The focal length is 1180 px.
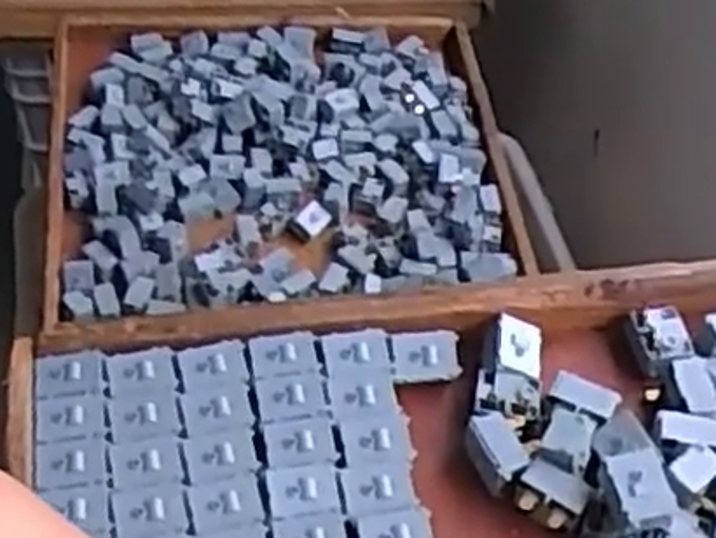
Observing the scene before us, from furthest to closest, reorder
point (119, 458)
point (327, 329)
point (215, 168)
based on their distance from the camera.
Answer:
point (215, 168), point (327, 329), point (119, 458)

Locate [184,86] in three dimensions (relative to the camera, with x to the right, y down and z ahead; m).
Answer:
(-0.163, -0.171, 1.106)

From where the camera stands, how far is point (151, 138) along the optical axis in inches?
41.83

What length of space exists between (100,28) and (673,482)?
2.724ft

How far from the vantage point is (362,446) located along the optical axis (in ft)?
1.698

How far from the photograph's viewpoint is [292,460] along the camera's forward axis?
1.674ft

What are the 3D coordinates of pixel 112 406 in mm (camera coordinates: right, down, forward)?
(-109, 61, 518)

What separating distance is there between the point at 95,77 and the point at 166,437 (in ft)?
2.212

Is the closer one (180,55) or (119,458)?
(119,458)

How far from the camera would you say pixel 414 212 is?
1057 millimetres

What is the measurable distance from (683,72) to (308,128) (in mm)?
586

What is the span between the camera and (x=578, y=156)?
1599mm

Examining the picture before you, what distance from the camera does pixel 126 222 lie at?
993 millimetres

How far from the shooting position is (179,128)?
1.077 meters

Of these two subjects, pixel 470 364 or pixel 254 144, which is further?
pixel 254 144

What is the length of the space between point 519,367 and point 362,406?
0.265 ft

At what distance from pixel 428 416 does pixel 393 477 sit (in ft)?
0.176

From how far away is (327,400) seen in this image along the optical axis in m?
0.529

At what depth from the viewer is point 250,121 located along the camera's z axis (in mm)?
1087

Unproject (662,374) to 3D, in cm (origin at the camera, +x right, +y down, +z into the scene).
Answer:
(14.6, 5.1, 56.6)

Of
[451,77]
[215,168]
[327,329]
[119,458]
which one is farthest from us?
[451,77]

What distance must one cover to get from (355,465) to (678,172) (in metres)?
1.101
